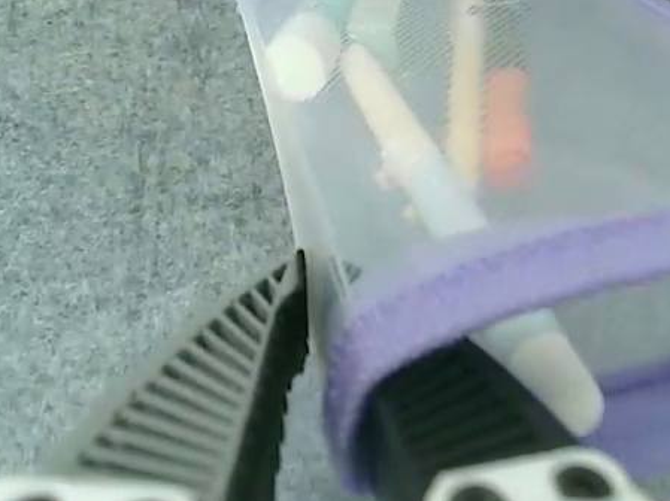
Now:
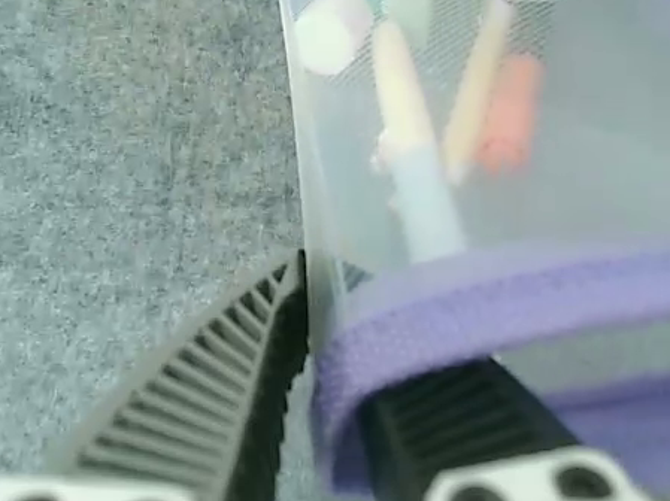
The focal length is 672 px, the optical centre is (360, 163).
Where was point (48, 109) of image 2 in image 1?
[16, 128]
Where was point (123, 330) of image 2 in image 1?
[105, 337]
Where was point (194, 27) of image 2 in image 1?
[153, 38]
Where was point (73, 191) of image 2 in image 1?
[47, 205]
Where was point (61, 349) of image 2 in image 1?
[47, 359]
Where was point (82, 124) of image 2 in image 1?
[51, 140]
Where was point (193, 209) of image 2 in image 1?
[165, 215]
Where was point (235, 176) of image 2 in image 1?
[203, 180]
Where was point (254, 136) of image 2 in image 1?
[219, 139]
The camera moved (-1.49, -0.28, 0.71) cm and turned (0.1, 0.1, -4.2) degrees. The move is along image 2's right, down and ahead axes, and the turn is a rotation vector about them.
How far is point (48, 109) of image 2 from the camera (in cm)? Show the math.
In image 1: (16, 128)
Lens distortion: small
Without the rotation = (16, 128) rotated by (-0.1, -0.1, 4.2) degrees = (18, 104)
Disparity in x = 18 - 48 = -30 px
Pixels from centre = 18 - 360 = -342 px
Depth = (focal length × move right - pixels from centre × move ahead) / disparity = (672 × (-1.49) - (-342) × 0.71) / (-30) = (-1001.28 - (-242.82)) / (-30) = -758.46 / (-30) = 25.3 cm
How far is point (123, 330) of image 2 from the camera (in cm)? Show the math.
In image 1: (105, 337)
Lens distortion: small
Without the rotation = (105, 337) rotated by (-0.1, -0.1, 4.2) degrees = (91, 319)
Disparity in x = 91 - 123 = -32 px
Pixels from centre = 91 - 360 = -269 px
Depth = (focal length × move right - pixels from centre × move ahead) / disparity = (672 × (-1.49) - (-269) × 0.71) / (-32) = (-1001.28 - (-190.99)) / (-32) = -810.29 / (-32) = 25.3 cm
